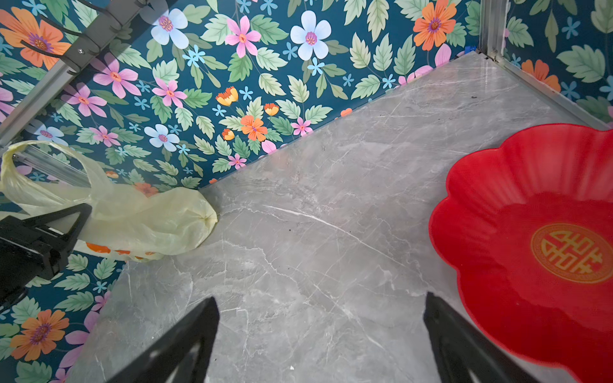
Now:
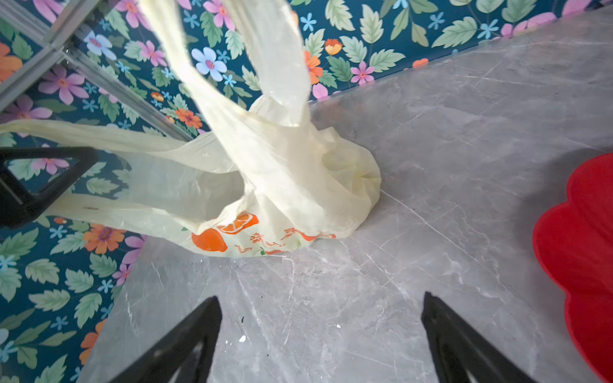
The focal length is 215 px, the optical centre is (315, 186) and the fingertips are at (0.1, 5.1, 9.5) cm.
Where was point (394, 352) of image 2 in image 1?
[344, 379]
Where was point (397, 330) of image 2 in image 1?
[346, 354]
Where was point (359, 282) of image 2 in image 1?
[308, 314]
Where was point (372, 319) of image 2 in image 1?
[322, 350]
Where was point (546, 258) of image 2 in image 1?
[440, 245]
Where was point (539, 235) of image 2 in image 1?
[433, 227]
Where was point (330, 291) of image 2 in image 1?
[283, 332]
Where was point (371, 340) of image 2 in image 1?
[322, 373]
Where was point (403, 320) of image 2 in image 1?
[349, 342]
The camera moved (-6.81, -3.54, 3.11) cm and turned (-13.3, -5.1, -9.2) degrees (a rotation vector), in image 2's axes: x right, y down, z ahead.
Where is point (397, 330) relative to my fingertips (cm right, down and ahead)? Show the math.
In image 1: (346, 354)
Lens distortion: small
Without the rotation = (346, 354) rotated by (13.3, 5.1, 9.2) degrees = (340, 290)
Disparity in x = 340 − 397 = -57 px
Pixels from centre = 340 − 315 = 25 px
Depth = (focal length × move right − pixels from centre × move ahead) ÷ disparity = (215 × (-6.81) − 25 × 3.11) ÷ (-57) = (-1464.15 − 77.75) ÷ (-57) = -1541.9 ÷ (-57) = 27.1 cm
Right of the camera ≈ 10.3 cm
Down from the camera ≈ 17.0 cm
From the fingertips = (right, down, depth) − fingertips = (10.3, 17.0, 27.1) − (0.1, 5.1, 9.5) = (10.2, 11.9, 17.6) cm
Is that point where the fingertips would close? no
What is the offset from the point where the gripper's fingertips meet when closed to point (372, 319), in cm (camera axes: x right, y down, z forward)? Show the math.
In image 1: (322, 350)
Lens distortion: small
Without the rotation = (322, 350) rotated by (13.3, 5.1, 9.2) degrees = (320, 283)
Disparity in x = 320 − 372 = -52 px
Pixels from centre = 320 − 315 = 5 px
Depth = (focal length × move right − pixels from centre × move ahead) ÷ disparity = (215 × (-6.81) − 5 × 3.11) ÷ (-52) = (-1464.15 − 15.55) ÷ (-52) = -1479.7 ÷ (-52) = 28.5 cm
Right of the camera ≈ 7.5 cm
Down from the camera ≈ 16.5 cm
From the fingertips = (right, down, depth) − fingertips = (7.5, 16.5, 28.5) − (0.1, 5.1, 9.5) = (7.4, 11.4, 19.0) cm
Is that point where the fingertips would close? no
